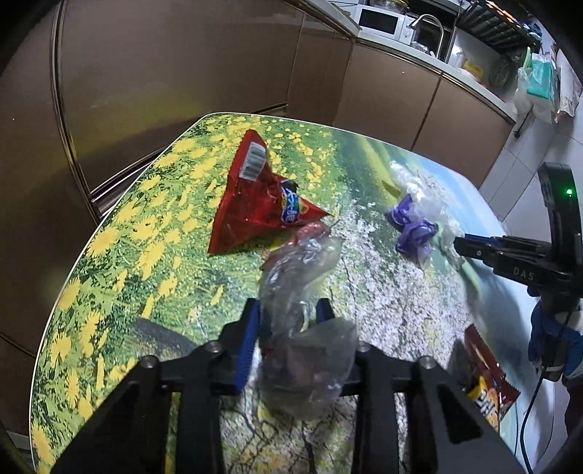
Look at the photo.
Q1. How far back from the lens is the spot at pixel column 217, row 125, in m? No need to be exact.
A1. 0.30

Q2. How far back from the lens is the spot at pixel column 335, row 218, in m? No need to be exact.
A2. 0.20

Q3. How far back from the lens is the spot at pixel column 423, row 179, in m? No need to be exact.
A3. 0.30

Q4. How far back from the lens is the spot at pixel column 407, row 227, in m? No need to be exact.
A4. 0.18

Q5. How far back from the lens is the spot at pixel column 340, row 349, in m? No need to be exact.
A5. 0.08

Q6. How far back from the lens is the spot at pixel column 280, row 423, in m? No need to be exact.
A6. 0.09

